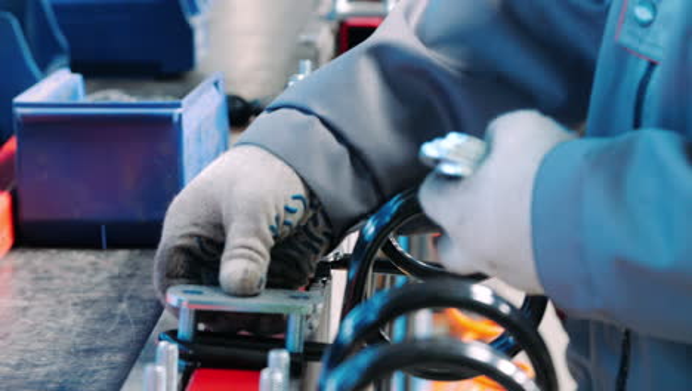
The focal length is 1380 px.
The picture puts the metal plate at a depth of 86.1cm.
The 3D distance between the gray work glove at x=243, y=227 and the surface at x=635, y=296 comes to 26.4cm.
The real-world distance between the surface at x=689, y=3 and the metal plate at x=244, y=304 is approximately 32.6cm.
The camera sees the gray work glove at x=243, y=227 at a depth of 89.4cm.
